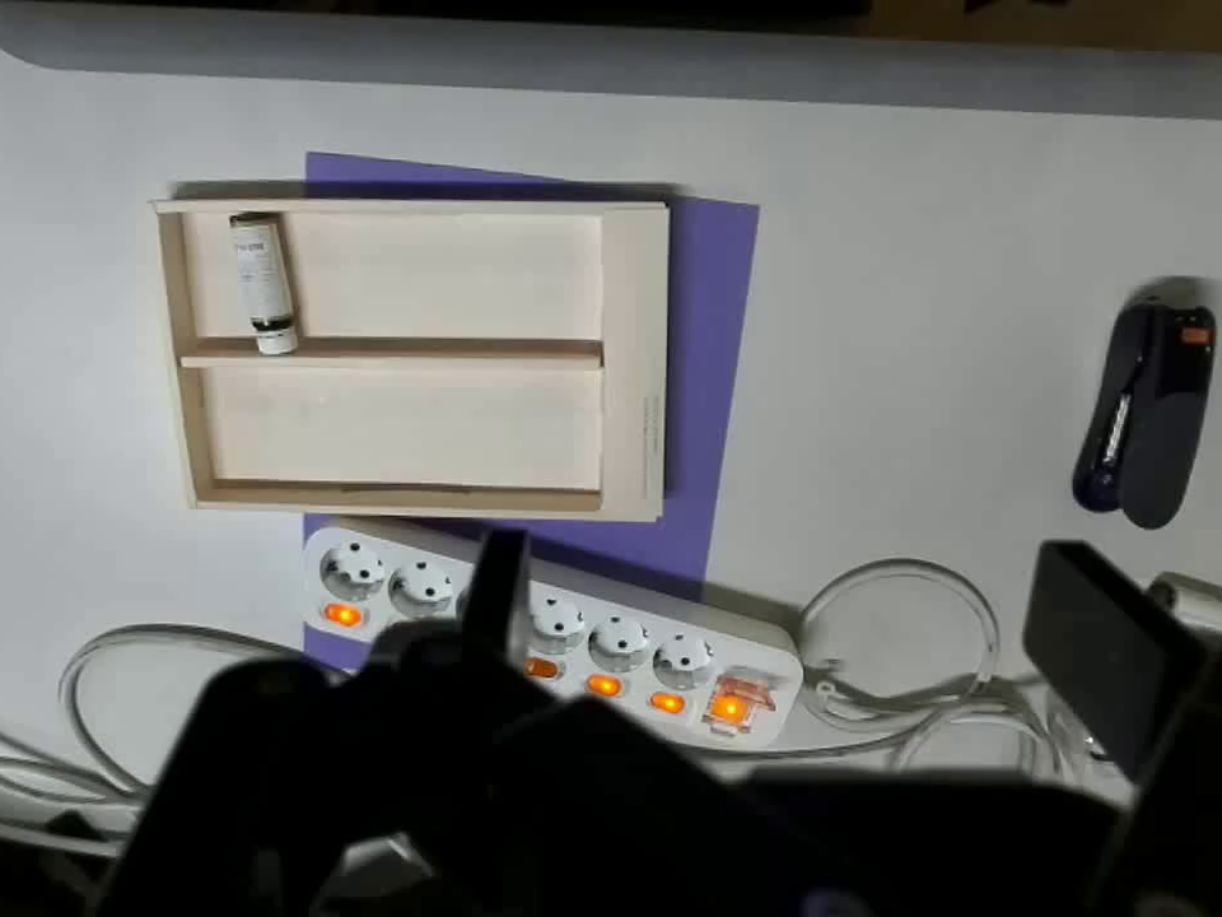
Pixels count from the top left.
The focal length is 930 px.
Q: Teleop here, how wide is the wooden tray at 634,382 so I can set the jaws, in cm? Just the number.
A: 18.4
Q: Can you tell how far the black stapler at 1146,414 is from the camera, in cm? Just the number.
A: 51.5
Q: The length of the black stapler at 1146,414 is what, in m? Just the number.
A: 0.138
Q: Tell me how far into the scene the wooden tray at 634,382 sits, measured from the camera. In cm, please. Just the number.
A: 54.0
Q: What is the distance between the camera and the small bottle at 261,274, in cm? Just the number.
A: 50.8
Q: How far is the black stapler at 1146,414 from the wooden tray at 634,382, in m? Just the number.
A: 0.283
